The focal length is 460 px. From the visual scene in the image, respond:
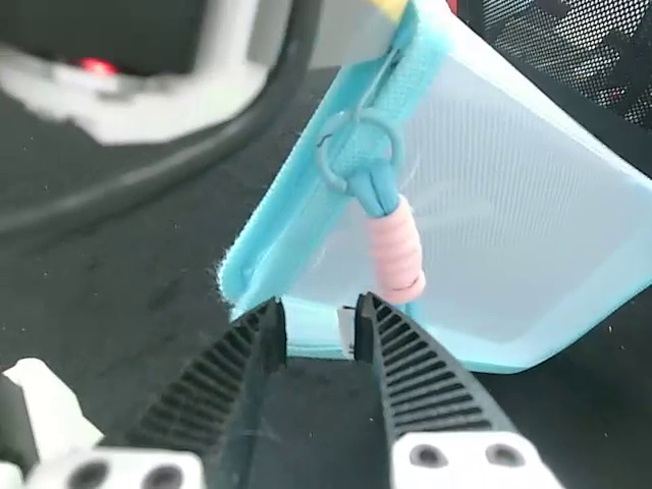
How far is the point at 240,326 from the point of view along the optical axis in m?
0.117

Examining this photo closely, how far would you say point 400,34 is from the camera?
111mm

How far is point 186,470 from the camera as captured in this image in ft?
0.244

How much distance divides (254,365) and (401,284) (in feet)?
0.189

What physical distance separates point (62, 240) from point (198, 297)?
0.109m

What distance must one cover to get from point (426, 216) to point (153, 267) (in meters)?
0.209

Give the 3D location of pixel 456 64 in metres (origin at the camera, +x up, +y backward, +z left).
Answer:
(0.049, -0.130, -0.038)

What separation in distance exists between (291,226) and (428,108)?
2.11 inches

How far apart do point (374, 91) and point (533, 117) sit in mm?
68

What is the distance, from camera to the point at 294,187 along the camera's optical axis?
13.9 cm

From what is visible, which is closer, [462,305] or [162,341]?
[462,305]

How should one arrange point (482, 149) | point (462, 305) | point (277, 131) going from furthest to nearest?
point (277, 131)
point (462, 305)
point (482, 149)

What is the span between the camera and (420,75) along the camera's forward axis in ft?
0.384

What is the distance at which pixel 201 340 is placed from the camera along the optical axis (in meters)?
0.277

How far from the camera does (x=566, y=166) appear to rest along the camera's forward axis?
0.580 feet

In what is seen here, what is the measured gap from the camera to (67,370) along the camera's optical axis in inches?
10.43

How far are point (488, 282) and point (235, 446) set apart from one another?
152mm

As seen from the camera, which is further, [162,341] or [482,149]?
[162,341]

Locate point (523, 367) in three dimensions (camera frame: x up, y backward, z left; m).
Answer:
(-0.074, -0.265, -0.116)

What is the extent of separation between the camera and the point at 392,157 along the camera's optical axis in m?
0.128

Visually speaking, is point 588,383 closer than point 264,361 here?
No

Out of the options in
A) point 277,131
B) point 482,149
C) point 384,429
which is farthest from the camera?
point 277,131

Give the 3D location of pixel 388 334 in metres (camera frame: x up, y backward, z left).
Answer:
(-0.022, -0.107, -0.016)
